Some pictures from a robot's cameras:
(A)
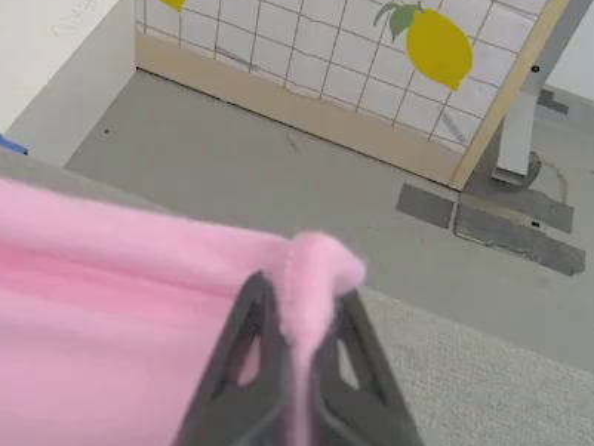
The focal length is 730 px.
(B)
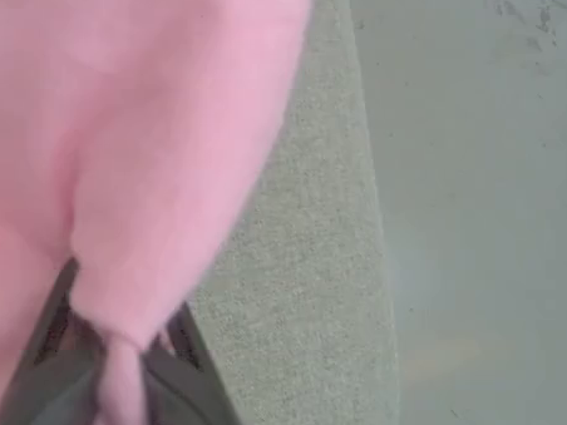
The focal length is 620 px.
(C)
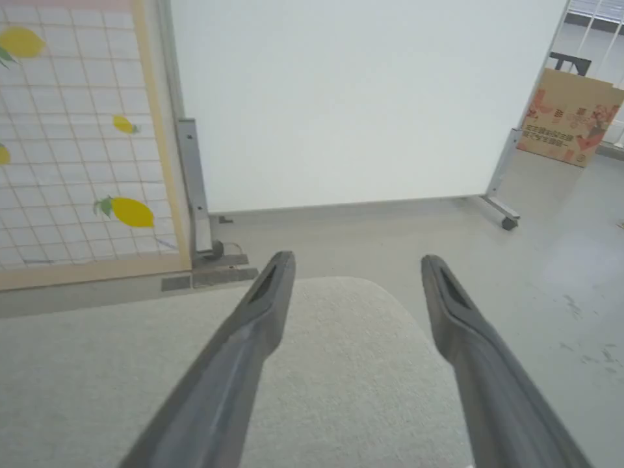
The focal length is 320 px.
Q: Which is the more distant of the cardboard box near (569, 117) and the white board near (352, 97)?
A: the cardboard box
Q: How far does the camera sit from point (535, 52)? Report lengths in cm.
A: 96.2 cm
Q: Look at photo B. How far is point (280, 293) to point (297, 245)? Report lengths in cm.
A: 1.7 cm
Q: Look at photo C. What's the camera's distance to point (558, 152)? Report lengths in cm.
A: 183.0 cm
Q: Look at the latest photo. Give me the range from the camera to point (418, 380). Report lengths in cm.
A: 31.5 cm
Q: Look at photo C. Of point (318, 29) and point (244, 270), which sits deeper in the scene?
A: point (244, 270)
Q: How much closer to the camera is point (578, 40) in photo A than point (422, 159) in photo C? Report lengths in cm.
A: 15.6 cm
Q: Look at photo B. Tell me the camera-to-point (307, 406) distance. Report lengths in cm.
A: 20.7 cm
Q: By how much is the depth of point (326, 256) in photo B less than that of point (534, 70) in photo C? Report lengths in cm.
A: 78.1 cm
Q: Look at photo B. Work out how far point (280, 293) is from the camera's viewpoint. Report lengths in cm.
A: 19.9 cm
